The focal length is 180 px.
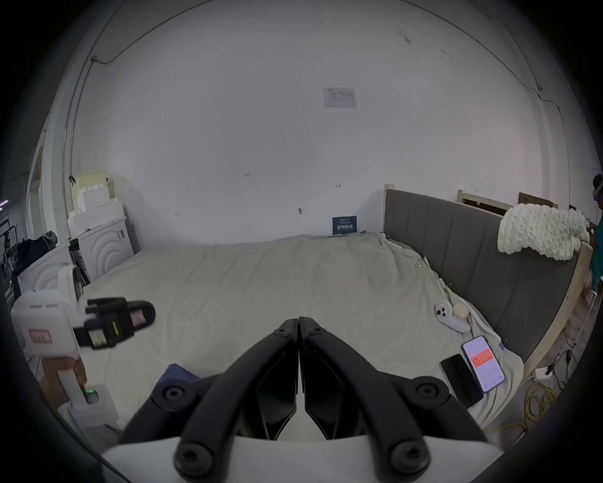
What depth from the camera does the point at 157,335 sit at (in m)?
0.395

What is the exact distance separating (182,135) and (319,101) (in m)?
1.026

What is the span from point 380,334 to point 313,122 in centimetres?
120.8

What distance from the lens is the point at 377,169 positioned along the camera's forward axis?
1120 millimetres

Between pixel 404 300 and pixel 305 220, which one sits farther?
pixel 305 220

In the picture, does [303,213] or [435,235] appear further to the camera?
[303,213]

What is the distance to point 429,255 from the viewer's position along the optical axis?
2.081ft

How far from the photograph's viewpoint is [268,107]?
967 millimetres

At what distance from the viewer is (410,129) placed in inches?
39.59

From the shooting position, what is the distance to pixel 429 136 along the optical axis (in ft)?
3.313

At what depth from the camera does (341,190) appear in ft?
3.845

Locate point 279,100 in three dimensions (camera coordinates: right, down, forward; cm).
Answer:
(-14.8, -95.0, 95.0)

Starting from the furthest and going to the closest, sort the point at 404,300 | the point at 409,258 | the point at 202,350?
the point at 409,258 → the point at 404,300 → the point at 202,350

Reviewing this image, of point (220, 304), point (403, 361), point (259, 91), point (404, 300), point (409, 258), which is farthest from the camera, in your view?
point (259, 91)

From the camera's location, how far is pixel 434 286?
0.508 m

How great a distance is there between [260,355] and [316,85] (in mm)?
1410

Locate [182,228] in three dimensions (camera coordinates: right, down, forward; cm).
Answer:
(-96.3, -10.9, 123.3)

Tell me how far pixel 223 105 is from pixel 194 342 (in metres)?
1.383

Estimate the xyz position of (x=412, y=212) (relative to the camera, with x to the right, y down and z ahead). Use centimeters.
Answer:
(54.8, -14.5, 77.4)

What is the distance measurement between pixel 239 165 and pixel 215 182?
0.214m

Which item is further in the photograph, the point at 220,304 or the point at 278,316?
the point at 220,304

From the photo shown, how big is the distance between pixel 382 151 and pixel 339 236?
690 millimetres

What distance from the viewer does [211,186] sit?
113.9 cm
